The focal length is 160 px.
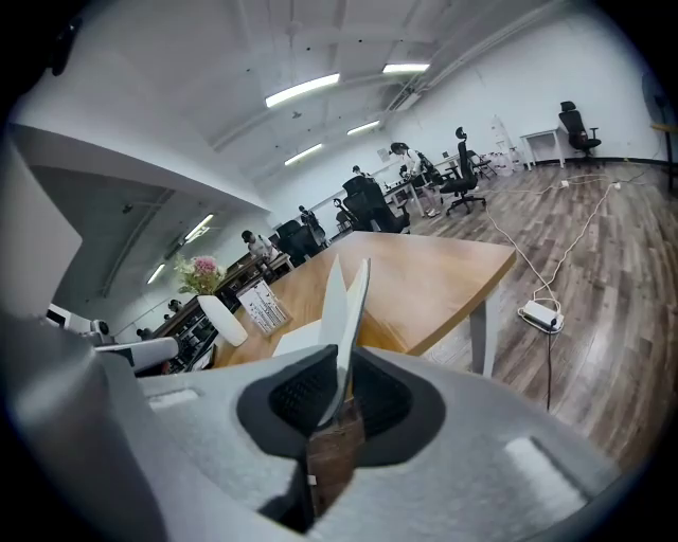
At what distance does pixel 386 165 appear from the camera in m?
5.283

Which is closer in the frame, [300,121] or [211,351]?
[211,351]

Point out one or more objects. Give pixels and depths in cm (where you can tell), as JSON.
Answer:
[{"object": "counter", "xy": [434, 276], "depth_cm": 27.2}, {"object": "notebook", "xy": [346, 301]}]

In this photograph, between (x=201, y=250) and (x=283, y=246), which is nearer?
(x=283, y=246)

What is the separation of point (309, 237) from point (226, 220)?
430.0 cm

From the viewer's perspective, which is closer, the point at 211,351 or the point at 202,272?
the point at 202,272

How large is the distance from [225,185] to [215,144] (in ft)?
3.967

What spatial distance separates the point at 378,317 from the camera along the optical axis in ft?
0.870

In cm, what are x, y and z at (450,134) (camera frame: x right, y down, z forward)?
(291.5, -360.1, 308.0)

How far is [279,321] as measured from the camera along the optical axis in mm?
424

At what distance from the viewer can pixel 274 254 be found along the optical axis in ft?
10.337

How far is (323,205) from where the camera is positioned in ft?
17.494

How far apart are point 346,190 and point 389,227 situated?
0.645 meters

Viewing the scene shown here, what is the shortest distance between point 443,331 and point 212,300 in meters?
0.591

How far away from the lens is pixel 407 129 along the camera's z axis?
4063 mm

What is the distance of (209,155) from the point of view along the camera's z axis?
2.018m

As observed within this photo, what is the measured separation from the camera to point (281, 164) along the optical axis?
449.7 cm

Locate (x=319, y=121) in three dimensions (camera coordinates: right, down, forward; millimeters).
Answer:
(-657, -4151, 3561)
